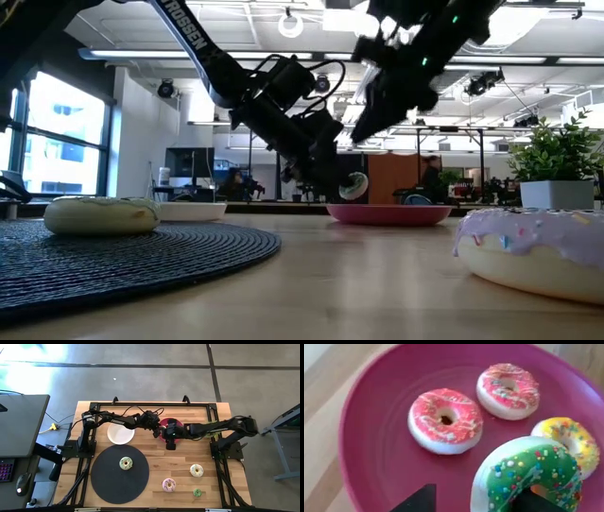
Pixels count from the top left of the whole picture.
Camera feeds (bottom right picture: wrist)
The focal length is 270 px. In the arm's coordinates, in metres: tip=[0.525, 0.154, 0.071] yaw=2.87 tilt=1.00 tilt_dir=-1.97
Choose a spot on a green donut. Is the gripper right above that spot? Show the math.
Green donut: at (503, 485)
Spot straight below the gripper: (480, 499)
Error right in the image ≈ 0.003 m
Error up in the image ≈ -0.003 m
Image right, in the arm's axes = (cos(yaw), sin(yaw)) = (cos(2.87), sin(2.87)) = (-0.963, 0.268)
Image up, in the arm's axes = (-sin(yaw), cos(yaw)) = (-0.268, -0.963)
Move = error right * image right + error up * image up = 0.003 * (-0.963, 0.268) + (-0.003) * (-0.268, -0.963) = (-0.002, 0.004) m
Goal = tip + move = (0.525, 0.154) + (-0.002, 0.004) = (0.523, 0.158) m
Distance to move = sqrt((-0.002)^2 + 0.004^2) = 0.004 m
Lined up (within 0.02 m)? 0.004 < 0.02, so yes
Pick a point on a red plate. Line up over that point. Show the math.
Red plate: at (379, 459)
Spot straight below the gripper: (480, 499)
Error right in the image ≈ -0.050 m
Error up in the image ≈ 0.044 m
Image right, in the arm's axes = (cos(yaw), sin(yaw)) = (cos(2.87), sin(2.87)) = (-0.963, 0.268)
Image up, in the arm's axes = (-sin(yaw), cos(yaw)) = (-0.268, -0.963)
Move = error right * image right + error up * image up = -0.050 * (-0.963, 0.268) + 0.044 * (-0.268, -0.963) = (0.036, -0.056) m
Goal = tip + move = (0.525, 0.154) + (0.036, -0.056) = (0.561, 0.098) m
Distance to move = sqrt(0.036^2 + (-0.056)^2) = 0.067 m
Lined up already (within 0.02 m)? 0.067 >= 0.02, so no
